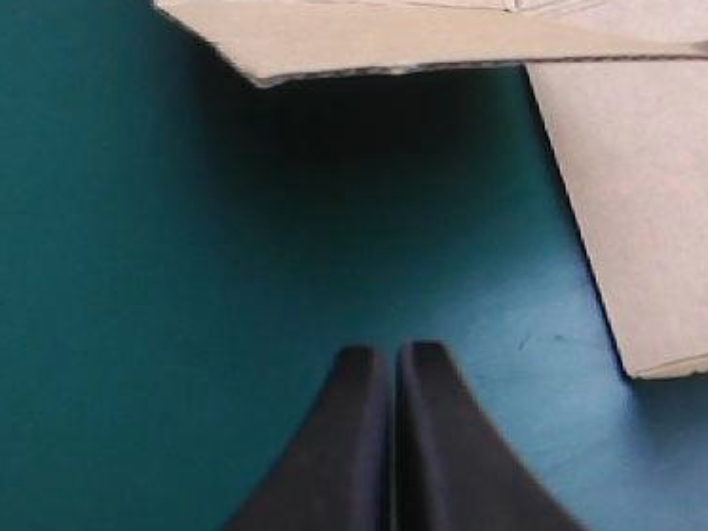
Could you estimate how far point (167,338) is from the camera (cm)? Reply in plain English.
Measured from the camera, point (167,338) is 23.5cm away.

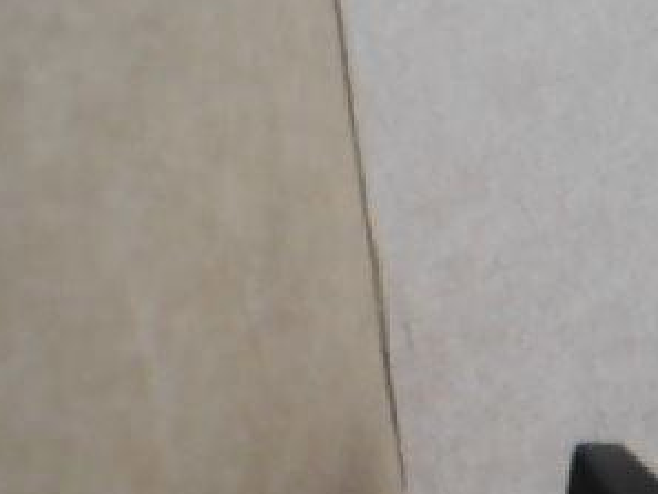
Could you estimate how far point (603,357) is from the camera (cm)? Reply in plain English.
Measured from the camera, point (603,357) is 16.9cm away.

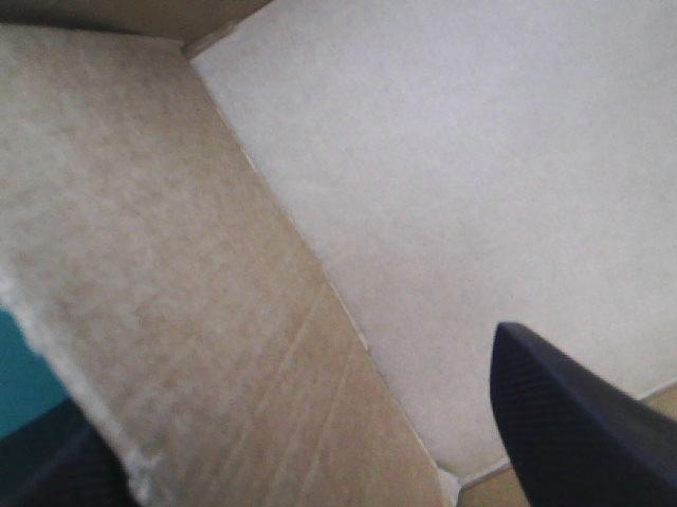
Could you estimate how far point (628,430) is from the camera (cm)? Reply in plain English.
Measured from the camera, point (628,430) is 7.5cm away.

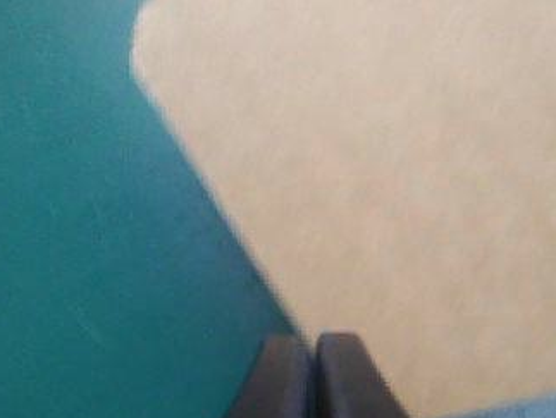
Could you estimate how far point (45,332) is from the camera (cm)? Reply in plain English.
Measured from the camera, point (45,332) is 26.0cm away.

